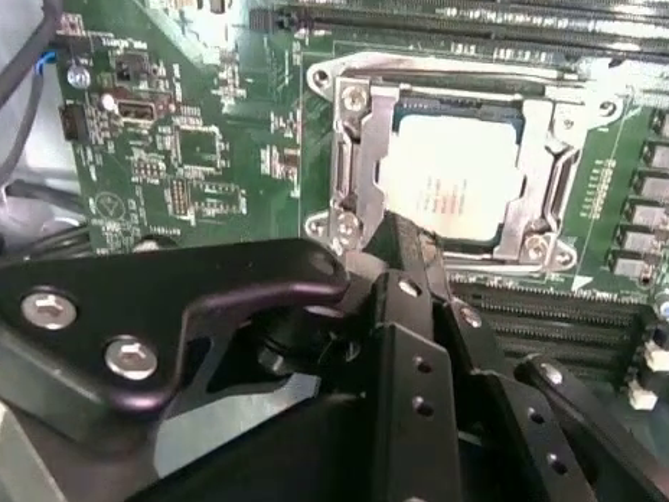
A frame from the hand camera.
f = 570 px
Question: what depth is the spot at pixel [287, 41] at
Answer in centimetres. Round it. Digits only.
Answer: 19

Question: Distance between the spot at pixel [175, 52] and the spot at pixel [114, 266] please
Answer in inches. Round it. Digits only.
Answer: 5

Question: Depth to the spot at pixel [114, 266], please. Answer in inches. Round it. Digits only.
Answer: 3

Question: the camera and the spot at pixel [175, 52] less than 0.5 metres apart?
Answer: yes

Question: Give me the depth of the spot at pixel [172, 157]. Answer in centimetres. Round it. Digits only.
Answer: 22

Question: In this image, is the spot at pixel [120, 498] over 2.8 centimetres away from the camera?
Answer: yes

